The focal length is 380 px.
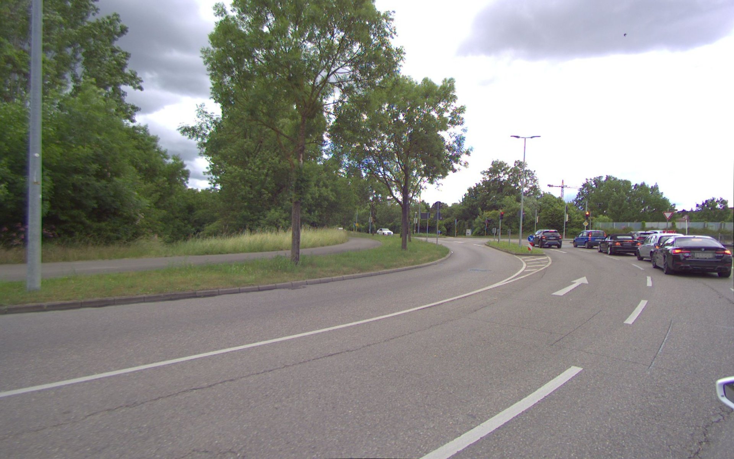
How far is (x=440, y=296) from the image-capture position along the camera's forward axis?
864 cm

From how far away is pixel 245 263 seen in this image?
39.0 feet

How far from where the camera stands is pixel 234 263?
11.9m

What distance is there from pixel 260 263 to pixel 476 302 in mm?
7009

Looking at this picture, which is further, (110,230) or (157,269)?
(110,230)

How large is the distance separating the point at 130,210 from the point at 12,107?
16.3 ft

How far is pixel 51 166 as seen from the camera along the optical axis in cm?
1266

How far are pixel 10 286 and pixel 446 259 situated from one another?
636 inches

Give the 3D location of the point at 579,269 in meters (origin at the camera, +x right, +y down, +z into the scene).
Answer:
(8.08, 1.38, 14.51)

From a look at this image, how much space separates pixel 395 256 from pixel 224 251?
301 inches

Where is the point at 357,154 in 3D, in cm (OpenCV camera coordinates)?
(-72, -425, 2141)

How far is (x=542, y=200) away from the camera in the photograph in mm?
61843

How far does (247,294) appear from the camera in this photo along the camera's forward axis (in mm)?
8341

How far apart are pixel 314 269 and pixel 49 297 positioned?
631 cm

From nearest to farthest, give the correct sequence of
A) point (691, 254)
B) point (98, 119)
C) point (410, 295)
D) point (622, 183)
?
1. point (410, 295)
2. point (691, 254)
3. point (98, 119)
4. point (622, 183)

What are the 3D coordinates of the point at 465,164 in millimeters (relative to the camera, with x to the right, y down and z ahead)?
(5565, -3832, 22034)

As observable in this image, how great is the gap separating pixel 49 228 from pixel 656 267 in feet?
76.7

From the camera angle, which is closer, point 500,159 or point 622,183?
point 500,159

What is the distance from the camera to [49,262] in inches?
426

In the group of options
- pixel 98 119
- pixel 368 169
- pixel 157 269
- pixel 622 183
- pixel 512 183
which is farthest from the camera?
pixel 622 183

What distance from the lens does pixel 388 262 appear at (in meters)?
14.7

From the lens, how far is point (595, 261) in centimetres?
1869

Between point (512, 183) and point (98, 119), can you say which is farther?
point (512, 183)
